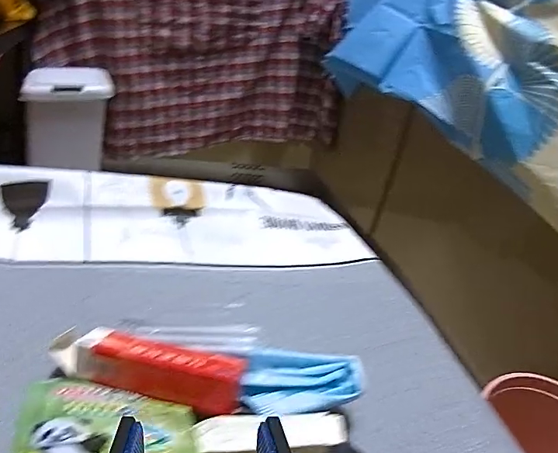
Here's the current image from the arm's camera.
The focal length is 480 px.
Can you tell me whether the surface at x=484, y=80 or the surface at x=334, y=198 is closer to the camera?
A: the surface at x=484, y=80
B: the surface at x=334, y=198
A: the surface at x=484, y=80
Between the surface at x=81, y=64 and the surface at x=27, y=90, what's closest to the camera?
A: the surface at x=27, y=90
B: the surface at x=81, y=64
A: the surface at x=27, y=90
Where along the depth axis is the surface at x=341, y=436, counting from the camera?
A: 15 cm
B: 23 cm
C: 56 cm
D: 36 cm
B: 23 cm
